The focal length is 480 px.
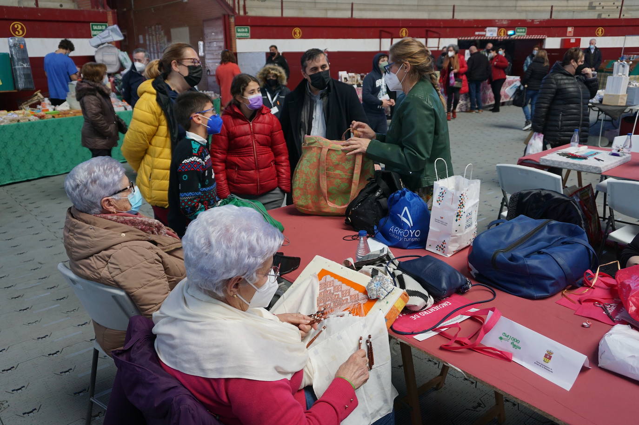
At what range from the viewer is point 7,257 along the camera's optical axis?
4.25 meters

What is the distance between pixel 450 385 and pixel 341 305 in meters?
1.14

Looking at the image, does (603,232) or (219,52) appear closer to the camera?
(603,232)

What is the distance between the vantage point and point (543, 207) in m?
2.59

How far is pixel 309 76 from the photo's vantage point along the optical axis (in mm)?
3377

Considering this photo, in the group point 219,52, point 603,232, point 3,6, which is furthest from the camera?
point 219,52

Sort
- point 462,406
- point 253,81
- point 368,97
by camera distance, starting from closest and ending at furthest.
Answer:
point 462,406, point 253,81, point 368,97

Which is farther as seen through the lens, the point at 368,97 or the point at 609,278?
the point at 368,97

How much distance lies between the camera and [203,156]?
2729 mm

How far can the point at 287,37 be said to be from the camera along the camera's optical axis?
1300cm

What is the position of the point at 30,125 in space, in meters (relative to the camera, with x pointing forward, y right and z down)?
(6.39, -3.87, -1.16)

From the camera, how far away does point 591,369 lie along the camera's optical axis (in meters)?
1.43

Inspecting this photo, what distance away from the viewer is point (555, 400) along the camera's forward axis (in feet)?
4.36

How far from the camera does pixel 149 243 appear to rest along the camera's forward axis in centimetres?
200

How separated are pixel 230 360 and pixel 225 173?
7.03ft

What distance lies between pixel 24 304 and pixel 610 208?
4279 millimetres

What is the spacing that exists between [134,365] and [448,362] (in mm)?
937

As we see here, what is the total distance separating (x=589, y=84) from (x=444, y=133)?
5021 mm

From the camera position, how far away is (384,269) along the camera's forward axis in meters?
1.90

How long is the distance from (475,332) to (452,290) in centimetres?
24

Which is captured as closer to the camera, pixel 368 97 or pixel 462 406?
pixel 462 406

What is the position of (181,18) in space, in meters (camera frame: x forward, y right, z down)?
(14.09, -4.09, -5.73)

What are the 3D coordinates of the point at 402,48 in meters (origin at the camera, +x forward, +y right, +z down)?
(2.48, 0.43, -0.85)
